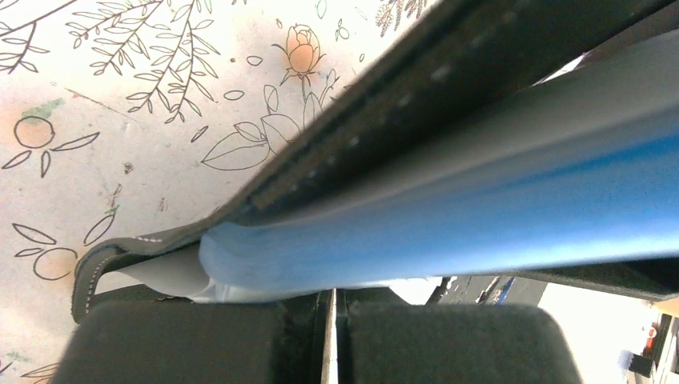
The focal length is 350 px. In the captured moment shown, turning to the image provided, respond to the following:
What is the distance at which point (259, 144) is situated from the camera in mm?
131

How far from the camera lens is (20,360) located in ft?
0.308

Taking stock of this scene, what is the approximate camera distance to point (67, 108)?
0.310 ft

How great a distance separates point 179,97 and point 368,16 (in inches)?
3.71

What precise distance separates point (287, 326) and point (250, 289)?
28 mm

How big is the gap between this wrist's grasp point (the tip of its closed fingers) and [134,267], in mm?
76

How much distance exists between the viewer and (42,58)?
0.091 metres

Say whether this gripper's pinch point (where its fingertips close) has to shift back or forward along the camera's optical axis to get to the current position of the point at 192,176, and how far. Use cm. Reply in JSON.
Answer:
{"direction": "back", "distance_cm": 3.3}

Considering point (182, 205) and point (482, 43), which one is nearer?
point (482, 43)

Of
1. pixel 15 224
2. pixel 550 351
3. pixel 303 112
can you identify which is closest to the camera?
pixel 550 351

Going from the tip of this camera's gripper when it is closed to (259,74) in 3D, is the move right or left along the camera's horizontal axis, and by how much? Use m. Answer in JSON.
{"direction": "left", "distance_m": 0.028}

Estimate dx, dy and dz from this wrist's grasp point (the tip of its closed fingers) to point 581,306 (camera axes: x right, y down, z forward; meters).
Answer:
(0.264, 0.103, 0.222)

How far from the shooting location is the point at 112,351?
0.099 ft

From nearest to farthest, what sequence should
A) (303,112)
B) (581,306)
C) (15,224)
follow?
(15,224) → (303,112) → (581,306)

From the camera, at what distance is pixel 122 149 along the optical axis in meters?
0.103

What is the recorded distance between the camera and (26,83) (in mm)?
89

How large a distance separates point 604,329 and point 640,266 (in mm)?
440

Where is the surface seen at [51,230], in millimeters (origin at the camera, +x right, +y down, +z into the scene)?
(-81, 10, 95)

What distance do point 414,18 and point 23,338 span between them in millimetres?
198

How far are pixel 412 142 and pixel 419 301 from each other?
167mm

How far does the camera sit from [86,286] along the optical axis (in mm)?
100

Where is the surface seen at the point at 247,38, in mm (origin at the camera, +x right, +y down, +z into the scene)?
(-34, -57, 124)

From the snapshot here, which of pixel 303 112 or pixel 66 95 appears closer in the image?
pixel 66 95

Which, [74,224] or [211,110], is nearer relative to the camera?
[74,224]

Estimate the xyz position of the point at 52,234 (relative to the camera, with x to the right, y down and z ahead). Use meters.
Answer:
(-0.081, 0.011, 0.095)

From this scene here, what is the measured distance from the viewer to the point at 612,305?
1.472 feet

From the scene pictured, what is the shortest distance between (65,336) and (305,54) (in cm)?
12.5
